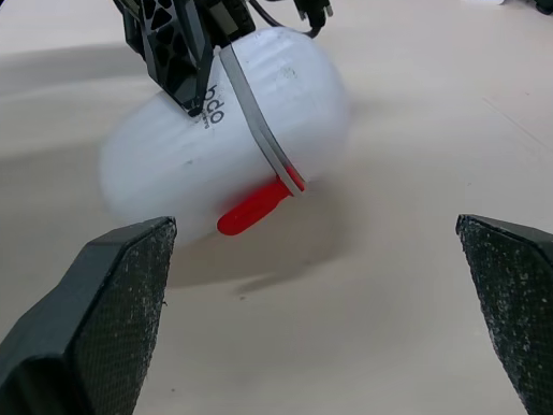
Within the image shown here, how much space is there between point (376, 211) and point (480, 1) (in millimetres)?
387

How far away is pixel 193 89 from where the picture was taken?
16.9 centimetres

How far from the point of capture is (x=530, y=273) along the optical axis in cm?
7.4

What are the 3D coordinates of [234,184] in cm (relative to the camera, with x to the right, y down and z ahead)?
(-1.6, -0.9, 16.5)

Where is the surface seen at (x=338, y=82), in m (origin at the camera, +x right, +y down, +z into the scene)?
(0.025, -0.051, 0.170)

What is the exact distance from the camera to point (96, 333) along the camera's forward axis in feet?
0.202

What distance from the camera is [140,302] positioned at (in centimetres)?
7.9

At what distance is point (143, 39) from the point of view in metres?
0.188

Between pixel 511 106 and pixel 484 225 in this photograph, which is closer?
pixel 484 225

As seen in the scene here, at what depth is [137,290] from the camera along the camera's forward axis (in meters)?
0.078

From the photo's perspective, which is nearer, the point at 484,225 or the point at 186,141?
the point at 484,225

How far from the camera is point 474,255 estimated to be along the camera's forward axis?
97 millimetres

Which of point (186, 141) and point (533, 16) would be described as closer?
point (186, 141)

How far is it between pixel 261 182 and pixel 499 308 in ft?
0.331

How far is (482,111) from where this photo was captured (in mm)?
301

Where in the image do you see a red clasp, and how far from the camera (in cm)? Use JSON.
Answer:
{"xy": [251, 209], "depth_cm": 17.0}

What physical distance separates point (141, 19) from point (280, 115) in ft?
0.295
